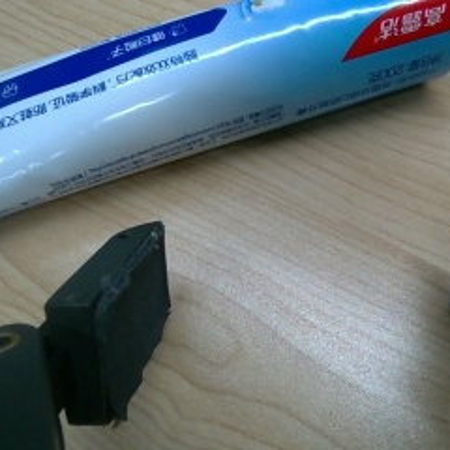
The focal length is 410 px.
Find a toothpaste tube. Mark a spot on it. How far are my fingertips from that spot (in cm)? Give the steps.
Where the fingertips would meet: pixel (307, 248), depth ≈ 11.2 cm
Toothpaste tube: pixel (29, 135), depth ≈ 10.4 cm
Ahead = object depth - fingertip depth = 10.4 - 11.2 = -0.8 cm
Right of the fingertips ≈ -7.2 cm
Down from the fingertips ≈ -2.9 cm
Straight-line distance = √(ahead² + right² + down²) = √((-0.8)² + (-7.2)² + (-2.9)²) = 7.8 cm
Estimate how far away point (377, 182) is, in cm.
12.5
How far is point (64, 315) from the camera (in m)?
0.06
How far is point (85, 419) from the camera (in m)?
0.07
